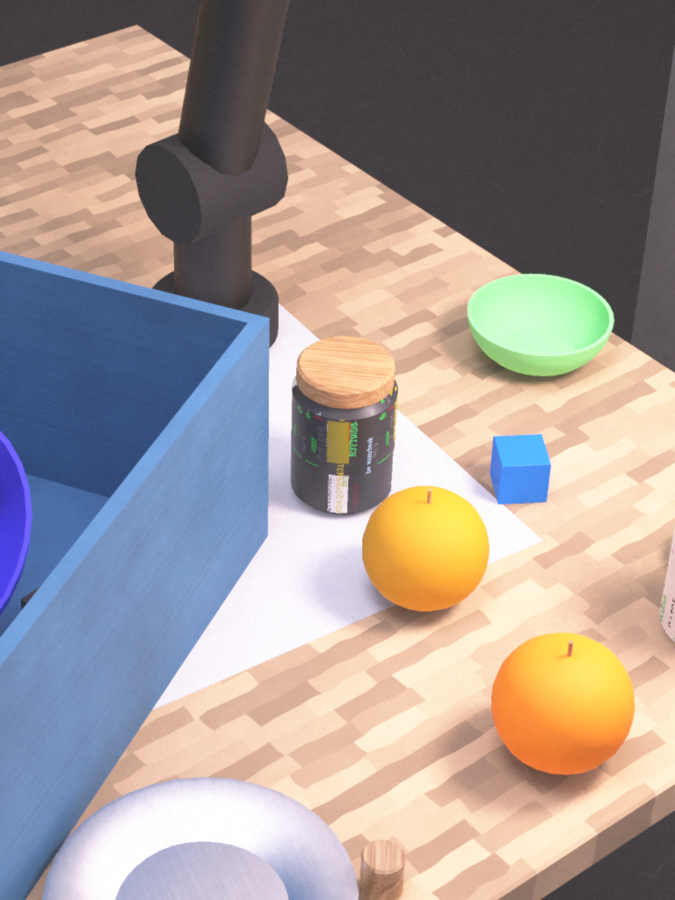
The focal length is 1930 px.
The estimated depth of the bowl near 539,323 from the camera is 1.44 meters.
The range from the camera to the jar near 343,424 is 1.21 meters.
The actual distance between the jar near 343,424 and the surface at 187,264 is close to 0.22 meters.
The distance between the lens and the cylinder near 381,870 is 1.00 meters.
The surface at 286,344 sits 1.42 meters from the camera.
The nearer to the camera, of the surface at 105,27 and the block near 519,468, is the block near 519,468.
